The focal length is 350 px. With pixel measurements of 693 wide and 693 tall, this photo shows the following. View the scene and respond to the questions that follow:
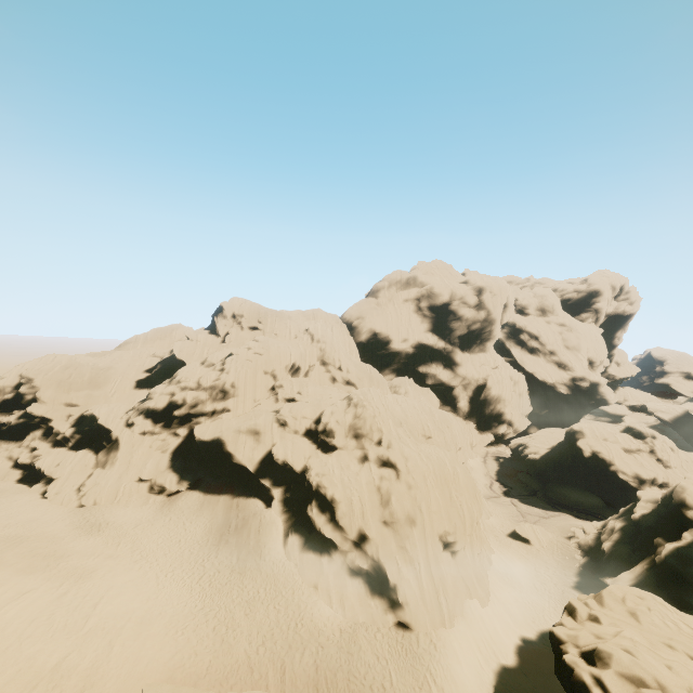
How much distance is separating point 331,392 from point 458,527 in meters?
24.8

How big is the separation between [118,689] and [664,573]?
1485 inches

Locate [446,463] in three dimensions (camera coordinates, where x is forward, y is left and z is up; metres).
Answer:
(33.41, -9.66, -11.33)

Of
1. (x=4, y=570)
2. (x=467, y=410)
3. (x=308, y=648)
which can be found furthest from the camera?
(x=467, y=410)

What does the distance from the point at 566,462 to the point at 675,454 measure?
13.4 m

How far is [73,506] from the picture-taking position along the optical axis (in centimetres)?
3741

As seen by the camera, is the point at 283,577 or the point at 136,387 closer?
the point at 283,577

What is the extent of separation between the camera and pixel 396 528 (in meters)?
28.4

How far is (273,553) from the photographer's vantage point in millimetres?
29094

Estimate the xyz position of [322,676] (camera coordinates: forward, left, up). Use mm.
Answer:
(20312, 1428, -19329)

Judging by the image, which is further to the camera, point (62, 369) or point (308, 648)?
point (62, 369)

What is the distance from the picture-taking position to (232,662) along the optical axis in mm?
20422

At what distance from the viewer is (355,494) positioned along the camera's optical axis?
30.9 meters

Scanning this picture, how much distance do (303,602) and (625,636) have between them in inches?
798

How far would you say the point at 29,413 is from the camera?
49.4 m

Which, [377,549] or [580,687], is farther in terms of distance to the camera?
[377,549]

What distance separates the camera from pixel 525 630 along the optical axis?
26.8 m

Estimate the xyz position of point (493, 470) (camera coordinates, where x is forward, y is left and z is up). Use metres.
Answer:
(62.12, -26.31, -22.23)

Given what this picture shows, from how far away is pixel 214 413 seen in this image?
46.8 metres

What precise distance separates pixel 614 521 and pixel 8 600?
5290 cm

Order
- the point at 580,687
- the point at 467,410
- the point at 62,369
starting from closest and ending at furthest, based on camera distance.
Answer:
the point at 580,687
the point at 62,369
the point at 467,410

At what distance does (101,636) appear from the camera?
20062 millimetres

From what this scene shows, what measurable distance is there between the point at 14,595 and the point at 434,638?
2672 cm
